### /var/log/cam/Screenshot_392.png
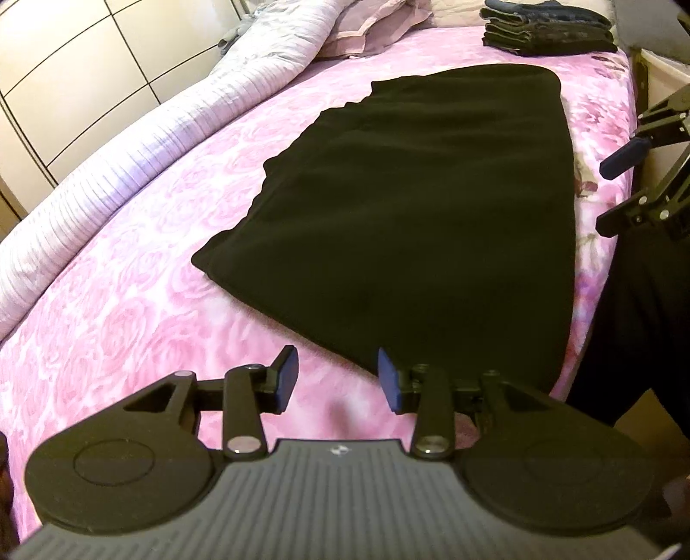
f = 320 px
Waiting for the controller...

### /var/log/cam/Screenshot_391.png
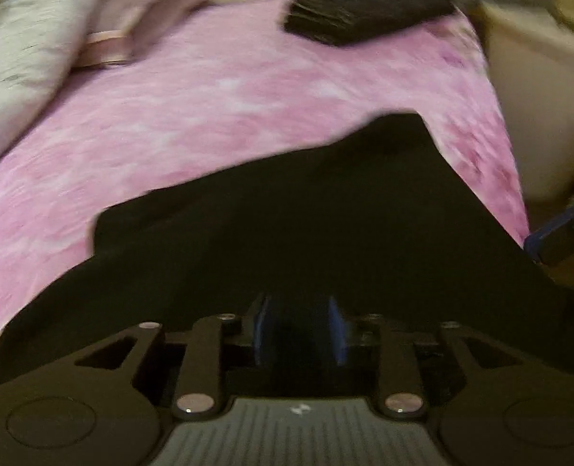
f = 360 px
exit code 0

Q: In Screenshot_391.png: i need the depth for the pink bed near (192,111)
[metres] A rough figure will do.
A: 0.46 m
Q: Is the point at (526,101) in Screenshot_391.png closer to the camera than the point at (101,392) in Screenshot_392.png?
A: no
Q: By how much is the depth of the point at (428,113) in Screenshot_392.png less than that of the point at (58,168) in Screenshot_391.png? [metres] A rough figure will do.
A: 0.09 m
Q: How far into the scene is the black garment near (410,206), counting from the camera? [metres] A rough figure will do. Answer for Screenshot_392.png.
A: 0.25 m
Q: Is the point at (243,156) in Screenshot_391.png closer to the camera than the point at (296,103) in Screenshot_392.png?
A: yes
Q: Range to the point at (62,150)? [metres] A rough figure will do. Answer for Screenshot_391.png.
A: 0.47 m
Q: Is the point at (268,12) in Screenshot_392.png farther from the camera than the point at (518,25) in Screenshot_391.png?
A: yes
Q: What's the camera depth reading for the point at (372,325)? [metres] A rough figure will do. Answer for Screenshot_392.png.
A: 0.20 m
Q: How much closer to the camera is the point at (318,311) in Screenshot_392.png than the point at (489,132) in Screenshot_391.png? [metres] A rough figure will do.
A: 0.14 m
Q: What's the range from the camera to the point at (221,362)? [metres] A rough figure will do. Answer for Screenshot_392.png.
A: 0.24 m
